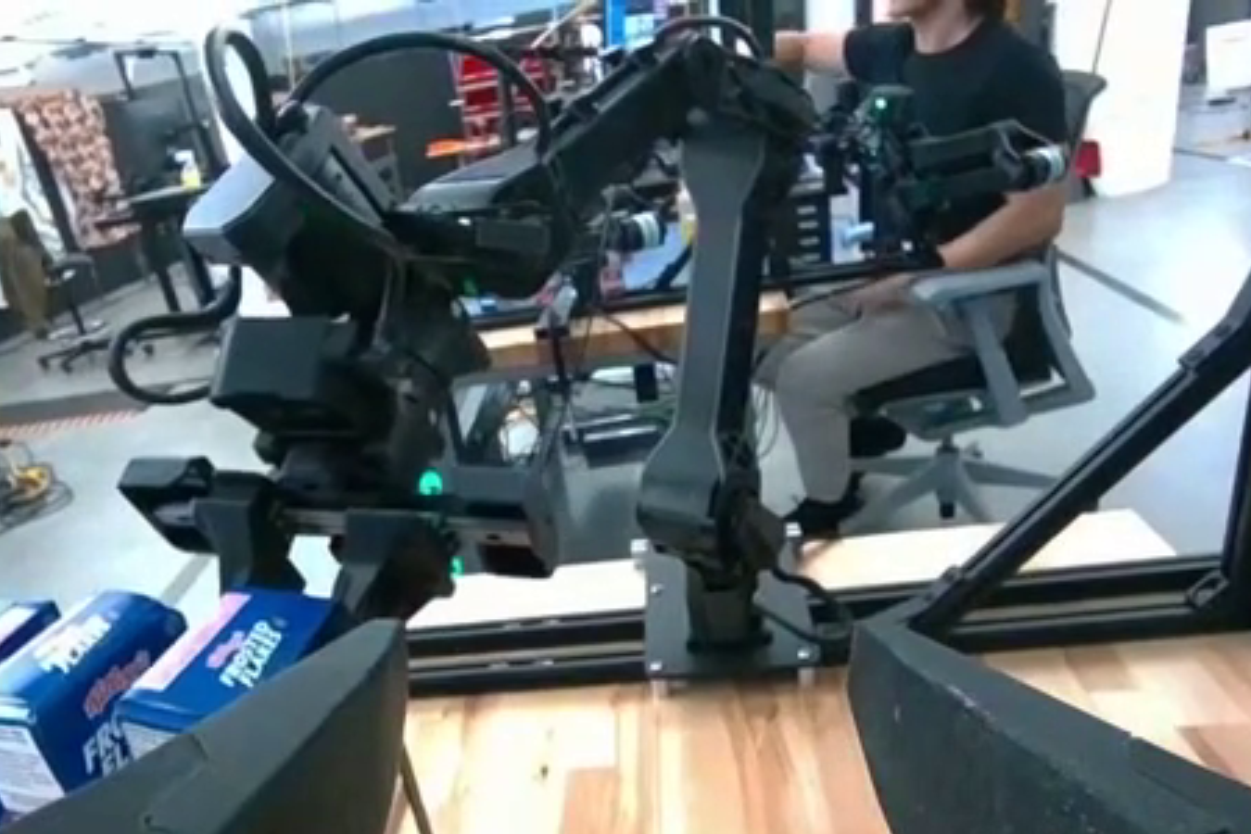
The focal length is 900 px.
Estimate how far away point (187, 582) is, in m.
2.927
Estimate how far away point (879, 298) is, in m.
1.752
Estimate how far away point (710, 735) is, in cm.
62.3
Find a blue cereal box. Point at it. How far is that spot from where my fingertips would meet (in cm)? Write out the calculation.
Where the fingertips would meet: at (642, 665), depth: about 11.0 cm
Blue cereal box: at (265, 626), depth: about 31.8 cm
Ahead = object depth - fingertip depth = 31.8 - 11.0 = 20.8 cm
Right of the fingertips: about -11.4 cm
Down from the fingertips: about 2.3 cm
Total distance = sqrt(ahead^2 + right^2 + down^2) = sqrt(20.8^2 + (-11.4)^2 + 2.3^2) = 23.8 cm
